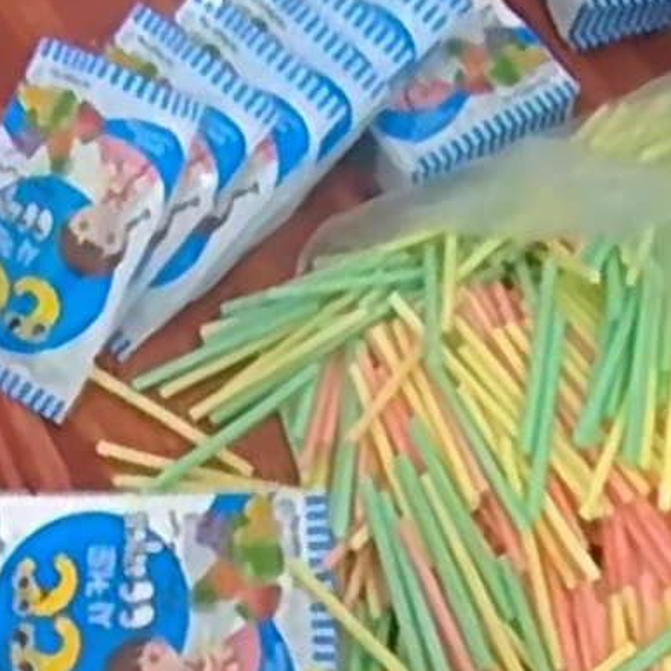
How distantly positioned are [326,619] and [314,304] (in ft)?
0.32

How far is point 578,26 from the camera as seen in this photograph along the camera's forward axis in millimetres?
489

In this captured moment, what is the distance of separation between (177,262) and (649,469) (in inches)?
5.96

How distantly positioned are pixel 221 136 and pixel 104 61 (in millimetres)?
45

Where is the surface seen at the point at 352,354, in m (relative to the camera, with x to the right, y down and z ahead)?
(0.005, 0.005, 0.406)

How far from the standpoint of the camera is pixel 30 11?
0.49m

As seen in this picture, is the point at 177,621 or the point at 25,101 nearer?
the point at 177,621

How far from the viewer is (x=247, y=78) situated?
420mm

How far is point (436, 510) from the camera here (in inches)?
15.10

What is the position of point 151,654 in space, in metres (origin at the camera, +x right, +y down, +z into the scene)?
(-0.049, 0.085, 0.372)

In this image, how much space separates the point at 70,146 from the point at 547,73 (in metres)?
0.16

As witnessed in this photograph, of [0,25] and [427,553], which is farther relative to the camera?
[0,25]

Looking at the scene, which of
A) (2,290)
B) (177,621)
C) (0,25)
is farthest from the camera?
(0,25)

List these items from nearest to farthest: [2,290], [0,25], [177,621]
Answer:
[177,621] < [2,290] < [0,25]

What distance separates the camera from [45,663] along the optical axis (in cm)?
37.1

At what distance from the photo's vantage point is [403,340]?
410mm

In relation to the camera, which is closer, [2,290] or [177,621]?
[177,621]

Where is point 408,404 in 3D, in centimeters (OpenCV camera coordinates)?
(2.1, 2.0, 39.4)

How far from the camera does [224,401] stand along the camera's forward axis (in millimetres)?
415

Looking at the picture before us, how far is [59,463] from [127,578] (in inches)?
1.81

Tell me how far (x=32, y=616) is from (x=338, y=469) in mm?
93

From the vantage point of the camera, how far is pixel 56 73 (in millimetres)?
421

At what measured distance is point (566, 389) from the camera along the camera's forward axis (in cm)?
38.8
